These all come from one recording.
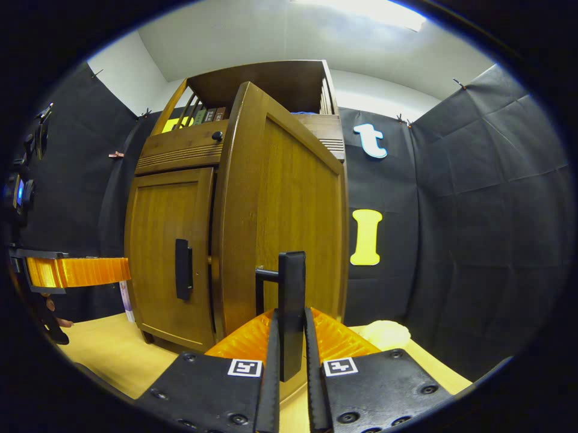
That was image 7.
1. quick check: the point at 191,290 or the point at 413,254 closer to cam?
the point at 191,290
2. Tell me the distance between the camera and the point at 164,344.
402 millimetres
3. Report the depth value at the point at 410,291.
889 millimetres
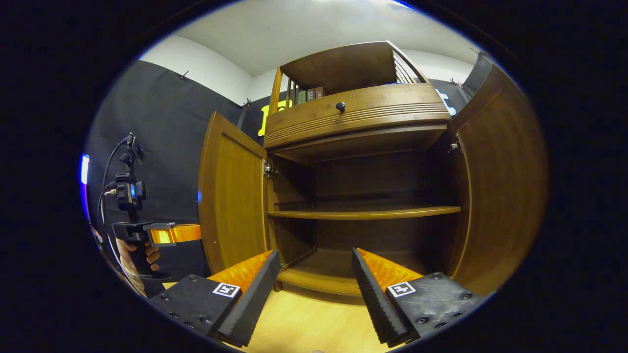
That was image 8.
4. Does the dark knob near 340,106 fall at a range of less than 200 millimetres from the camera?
no
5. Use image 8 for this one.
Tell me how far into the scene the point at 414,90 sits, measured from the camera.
299 millimetres
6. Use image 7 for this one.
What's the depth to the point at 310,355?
69 millimetres
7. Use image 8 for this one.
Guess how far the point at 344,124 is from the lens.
383 millimetres
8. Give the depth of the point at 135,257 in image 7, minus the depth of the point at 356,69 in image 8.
-247 millimetres
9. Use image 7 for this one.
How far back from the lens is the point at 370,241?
936 millimetres
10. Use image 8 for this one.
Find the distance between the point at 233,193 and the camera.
320 millimetres
